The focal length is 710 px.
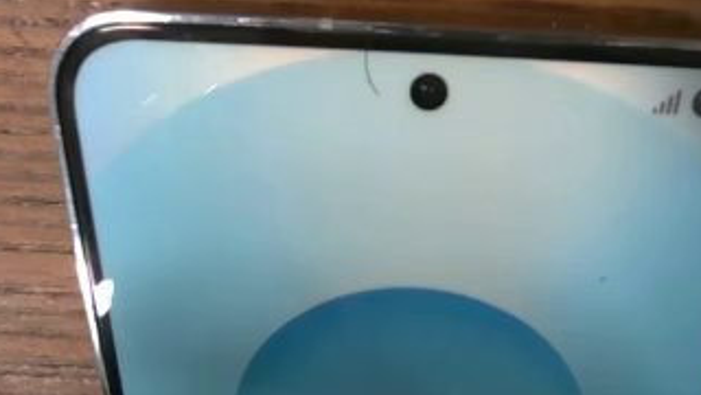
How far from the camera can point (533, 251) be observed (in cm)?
7.0

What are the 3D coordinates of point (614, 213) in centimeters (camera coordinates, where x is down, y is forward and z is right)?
(0.2, 6.7, 2.6)

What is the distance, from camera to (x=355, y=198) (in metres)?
0.069

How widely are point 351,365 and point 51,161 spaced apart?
3.9cm

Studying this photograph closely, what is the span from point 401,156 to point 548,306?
0.073 ft

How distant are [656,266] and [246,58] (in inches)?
1.76

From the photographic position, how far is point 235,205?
0.071 m

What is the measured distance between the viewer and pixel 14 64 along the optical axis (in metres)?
0.076

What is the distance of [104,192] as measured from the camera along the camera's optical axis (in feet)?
0.234

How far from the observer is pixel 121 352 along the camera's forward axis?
0.078 m

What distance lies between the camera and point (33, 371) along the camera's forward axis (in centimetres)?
9.2

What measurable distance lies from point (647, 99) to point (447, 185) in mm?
20

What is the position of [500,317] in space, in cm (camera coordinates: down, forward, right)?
(1.3, 7.3, 1.6)

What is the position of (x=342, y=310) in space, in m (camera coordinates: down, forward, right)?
(0.012, 0.074, -0.001)

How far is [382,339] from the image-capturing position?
7.5 cm

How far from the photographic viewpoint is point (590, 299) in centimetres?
7.1

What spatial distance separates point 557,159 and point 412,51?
1.7 centimetres
